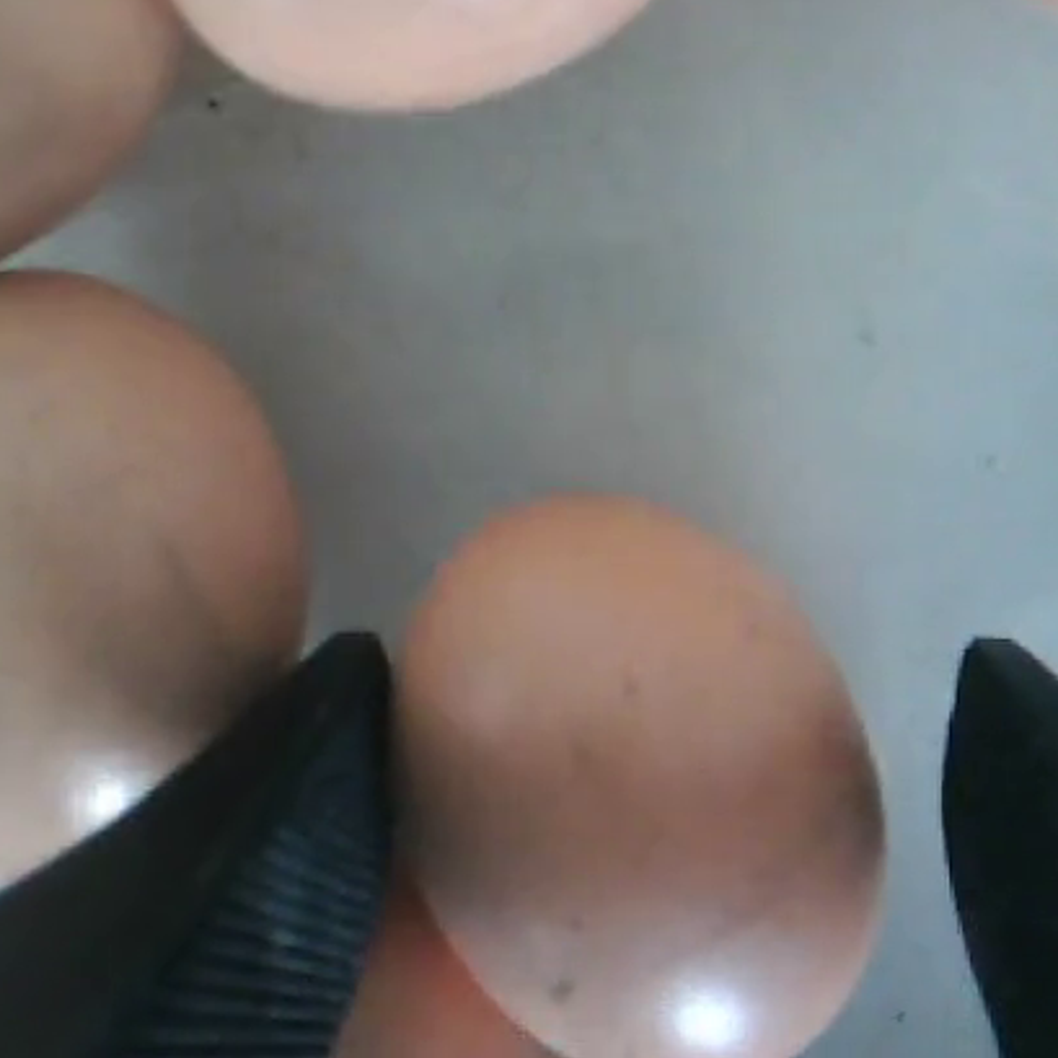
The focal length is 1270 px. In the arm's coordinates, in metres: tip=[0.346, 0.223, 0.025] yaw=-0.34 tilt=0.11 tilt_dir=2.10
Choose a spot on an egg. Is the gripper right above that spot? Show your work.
Egg: at (627, 779)
Where the gripper would land: (681, 724)
Gap right in the picture ≈ -0.002 m
Gap up in the picture ≈ 0.009 m (as if seen from straight overhead; perspective puts the point's pixel below the landing spot)
Picture right, in the arm's axes = (cos(yaw), sin(yaw)) = (cos(-0.34), sin(-0.34)) = (0.943, -0.333)
Picture up, in the arm's axes = (-sin(yaw), cos(yaw)) = (0.333, 0.943)
Move = gap right · picture right + gap up · picture up = -0.002 · (0.943, -0.333) + 0.009 · (0.333, 0.943) = (0.001, 0.009) m
New position = tip + move = (0.346, 0.223) + (0.001, 0.009) = (0.347, 0.232) m
Distance to move = √(0.001² + 0.009²) = 0.009 m
Lined up (within 0.02 m)? 0.009 < 0.02, so yes
